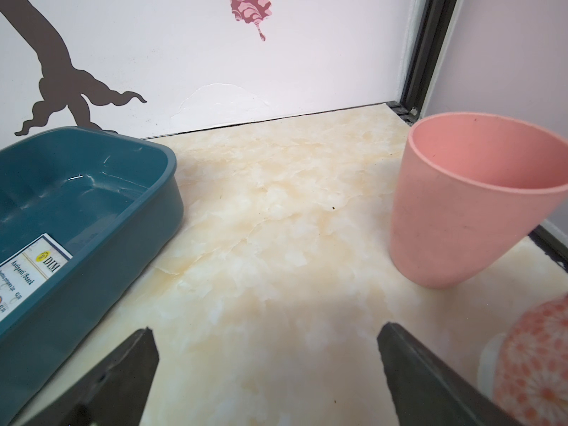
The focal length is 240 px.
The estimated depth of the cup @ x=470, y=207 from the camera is 144mm.
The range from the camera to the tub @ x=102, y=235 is 165mm.
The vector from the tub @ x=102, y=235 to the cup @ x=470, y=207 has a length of 240mm.
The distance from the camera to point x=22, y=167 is 277mm.
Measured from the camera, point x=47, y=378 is 164mm away.
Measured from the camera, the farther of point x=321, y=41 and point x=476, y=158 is point x=321, y=41.
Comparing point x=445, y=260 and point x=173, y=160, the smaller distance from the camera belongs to point x=445, y=260.
